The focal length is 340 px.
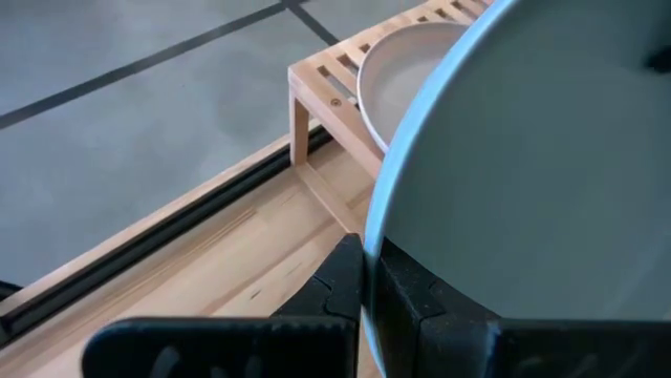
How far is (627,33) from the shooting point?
0.369ft

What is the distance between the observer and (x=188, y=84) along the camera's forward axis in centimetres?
160.0

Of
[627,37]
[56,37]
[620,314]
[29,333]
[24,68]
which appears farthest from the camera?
[56,37]

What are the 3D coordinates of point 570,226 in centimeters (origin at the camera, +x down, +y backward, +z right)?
(1.5, -14.3, 9.9)

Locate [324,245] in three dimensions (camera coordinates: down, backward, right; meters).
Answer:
(0.063, -0.402, -0.016)

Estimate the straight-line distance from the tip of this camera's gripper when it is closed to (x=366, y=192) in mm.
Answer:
333

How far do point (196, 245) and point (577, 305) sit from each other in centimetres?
35.6

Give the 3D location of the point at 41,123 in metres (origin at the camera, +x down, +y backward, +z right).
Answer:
(-0.290, -1.422, -1.256)

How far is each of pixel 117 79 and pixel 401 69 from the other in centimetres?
172.5

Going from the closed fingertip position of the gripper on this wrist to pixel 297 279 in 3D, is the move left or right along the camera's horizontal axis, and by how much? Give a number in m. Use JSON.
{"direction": "left", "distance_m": 0.056}

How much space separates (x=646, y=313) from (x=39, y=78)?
6.981 ft

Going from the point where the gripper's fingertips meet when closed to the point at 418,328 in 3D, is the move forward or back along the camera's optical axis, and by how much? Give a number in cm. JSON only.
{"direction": "back", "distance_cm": 4.9}

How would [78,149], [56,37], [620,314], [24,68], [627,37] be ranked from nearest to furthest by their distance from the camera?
[627,37] < [620,314] < [78,149] < [24,68] < [56,37]

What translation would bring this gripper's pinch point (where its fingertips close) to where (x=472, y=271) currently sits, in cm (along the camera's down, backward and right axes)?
(1.1, -2.0, 4.1)

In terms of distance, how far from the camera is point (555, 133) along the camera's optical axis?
0.398 ft

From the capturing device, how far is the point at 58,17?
1.734 metres

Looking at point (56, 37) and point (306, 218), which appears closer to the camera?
point (306, 218)

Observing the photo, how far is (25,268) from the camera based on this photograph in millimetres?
1140

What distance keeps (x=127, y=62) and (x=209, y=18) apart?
498 millimetres

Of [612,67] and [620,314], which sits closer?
[612,67]

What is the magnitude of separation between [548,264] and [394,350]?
0.345ft

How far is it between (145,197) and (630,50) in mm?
1455

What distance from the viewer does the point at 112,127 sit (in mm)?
1445

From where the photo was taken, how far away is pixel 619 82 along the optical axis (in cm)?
12.0

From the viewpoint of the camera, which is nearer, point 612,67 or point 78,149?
point 612,67

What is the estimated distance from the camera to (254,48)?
1758 mm

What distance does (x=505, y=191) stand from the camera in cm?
12.5
